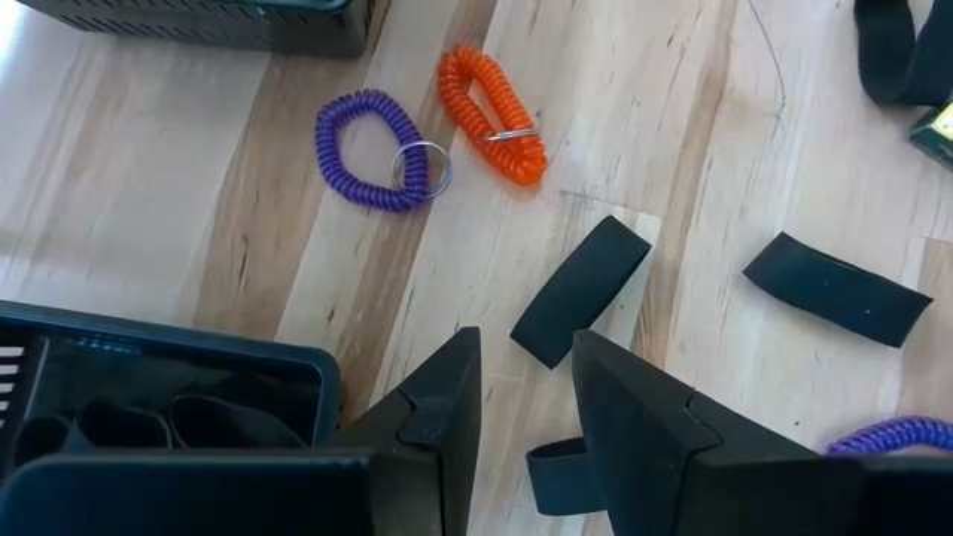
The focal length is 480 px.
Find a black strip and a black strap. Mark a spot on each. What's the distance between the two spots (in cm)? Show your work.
Black strip: pixel (819, 283), depth ≈ 16.1 cm
Black strap: pixel (904, 61), depth ≈ 17.3 cm
Offset across the image ≈ 8.9 cm
Depth offset = 17.3 - 16.1 = 1.2 cm
Distance = √(offset across the image² + depth offset²) = √(8.9² + 1.2²) = 9.0 cm
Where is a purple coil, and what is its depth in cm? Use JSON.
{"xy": [368, 101], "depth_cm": 19.5}
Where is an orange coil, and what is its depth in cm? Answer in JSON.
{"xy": [514, 155], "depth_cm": 18.0}
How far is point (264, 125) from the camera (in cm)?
20.2
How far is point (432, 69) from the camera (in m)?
0.20
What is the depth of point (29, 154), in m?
0.21
